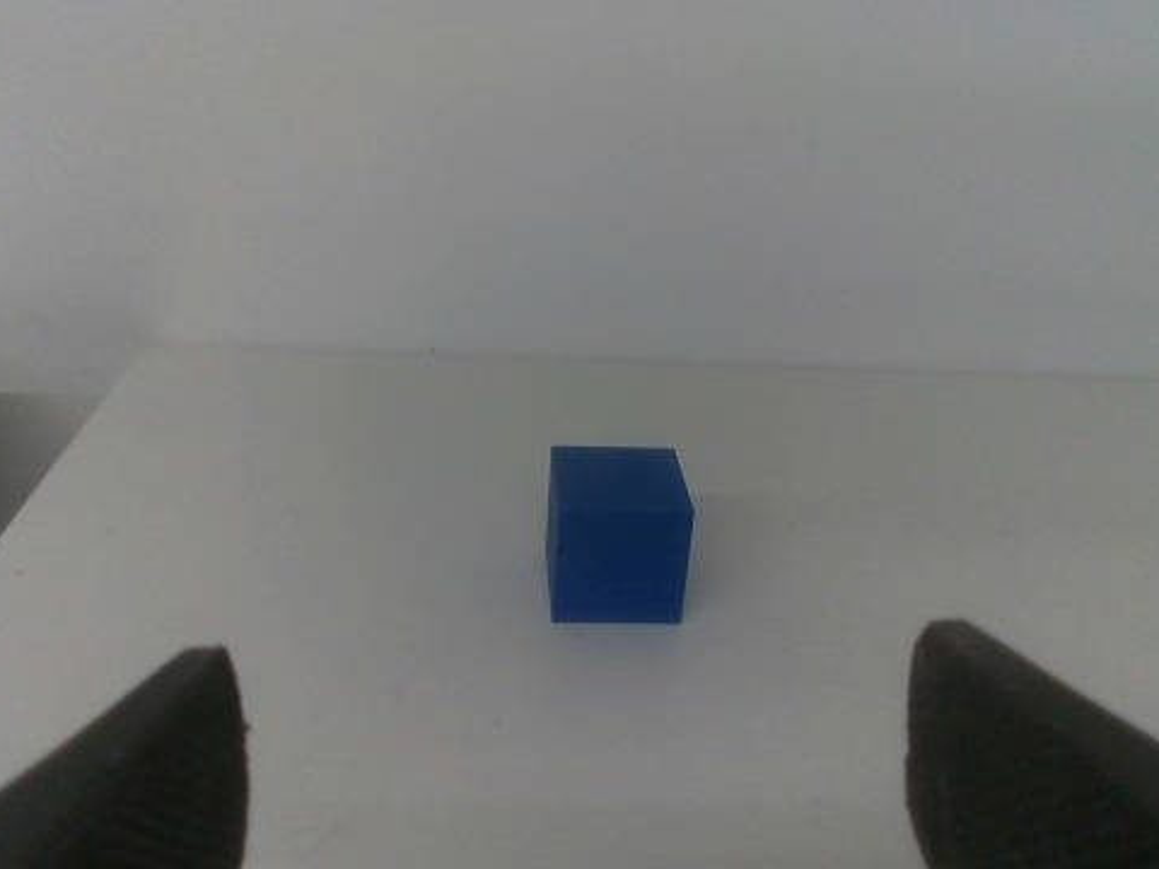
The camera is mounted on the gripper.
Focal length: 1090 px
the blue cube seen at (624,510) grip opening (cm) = 5
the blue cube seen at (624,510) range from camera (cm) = 39
